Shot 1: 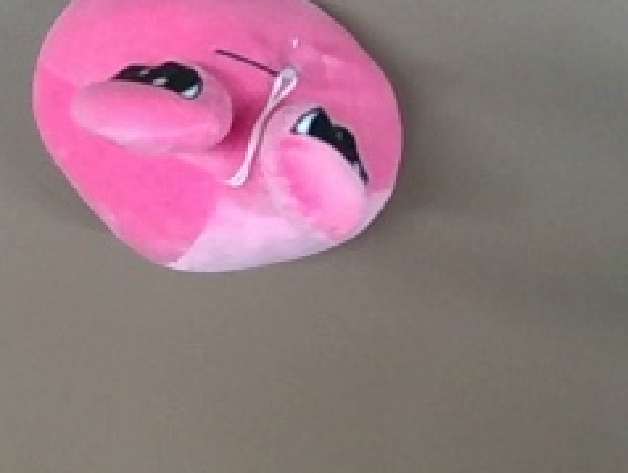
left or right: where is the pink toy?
left

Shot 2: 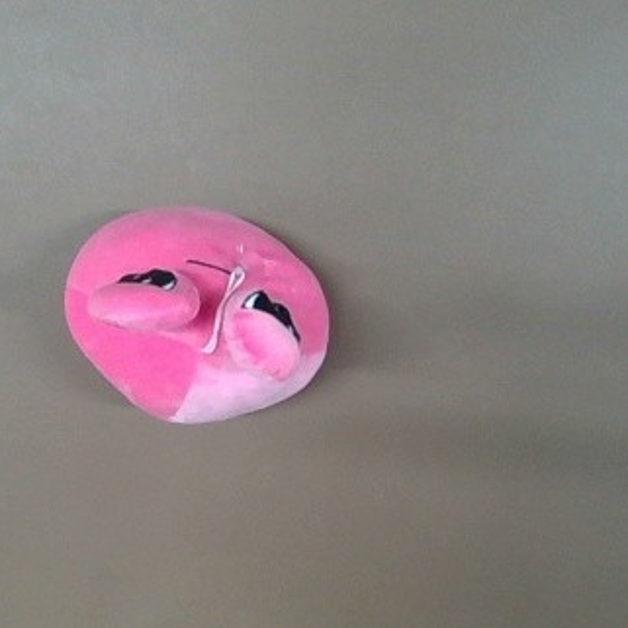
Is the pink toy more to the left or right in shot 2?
left

